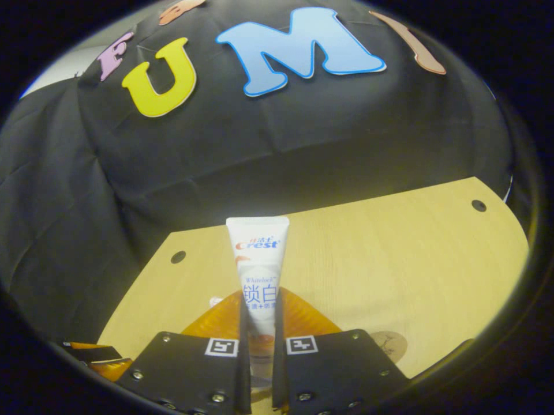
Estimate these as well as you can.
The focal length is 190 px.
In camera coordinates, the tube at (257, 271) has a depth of 11.1 cm.
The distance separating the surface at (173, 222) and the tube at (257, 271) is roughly 63.6 cm.
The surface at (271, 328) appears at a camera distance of 11.0 cm.
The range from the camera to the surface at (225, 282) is 33.5 cm.
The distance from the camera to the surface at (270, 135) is 42.5 cm.
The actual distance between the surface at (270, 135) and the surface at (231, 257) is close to 34.6 cm.
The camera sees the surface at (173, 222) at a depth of 62.1 cm.
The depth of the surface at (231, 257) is 40.5 cm.
